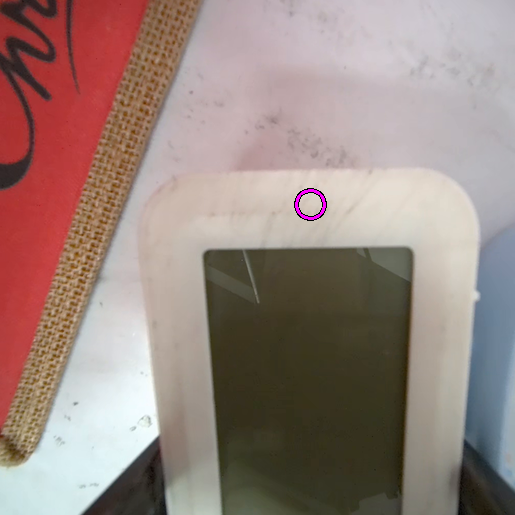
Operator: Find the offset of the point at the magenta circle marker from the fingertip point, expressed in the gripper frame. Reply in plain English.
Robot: Your fingertips get to the point at the magenta circle marker if you move the hand 0.0 centimeters left, 6.7 centimeters up and 0.2 centimeters forward.
